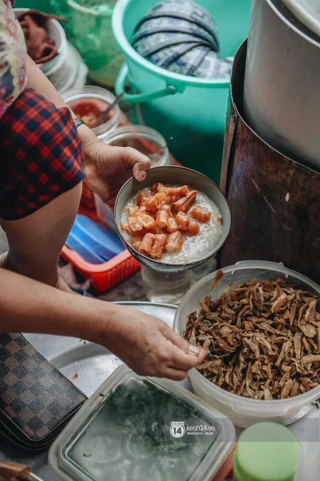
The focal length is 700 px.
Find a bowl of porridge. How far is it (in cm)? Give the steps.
Pixel: (172, 218)
Opposite edges: (114, 213), (230, 223)
Span in pixels = √((230 - 114)² + (223 - 213)²) = 116 px
Actual span ≈ 15.0 cm
Distance from the camera = focal length · actual span / span in pixels = 700 · 15.0 / 116 = 90.5 cm
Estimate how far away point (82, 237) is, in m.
1.112
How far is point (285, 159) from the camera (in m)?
0.818
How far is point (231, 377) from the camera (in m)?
0.837
